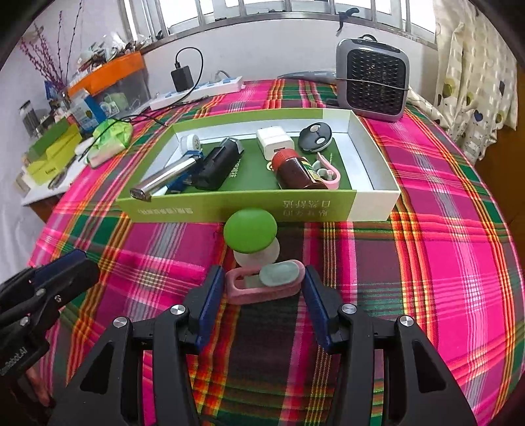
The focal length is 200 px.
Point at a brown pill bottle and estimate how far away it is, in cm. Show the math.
Location: (294, 172)
Opposite edges: (279, 185), (310, 164)
Span in the image = √((310 − 279)² + (185 − 164)²) = 37 px
Actual span ≈ 2.9 cm
Depth = focal length × actual span ÷ span in the image = 200 × 2.9 ÷ 37 = 15.7 cm
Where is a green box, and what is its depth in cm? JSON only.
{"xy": [314, 204], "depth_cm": 13.6}
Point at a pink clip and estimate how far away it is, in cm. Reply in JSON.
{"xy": [238, 295], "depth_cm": 10.7}
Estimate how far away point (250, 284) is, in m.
0.111
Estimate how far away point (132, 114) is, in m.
0.484
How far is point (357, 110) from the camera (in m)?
0.251
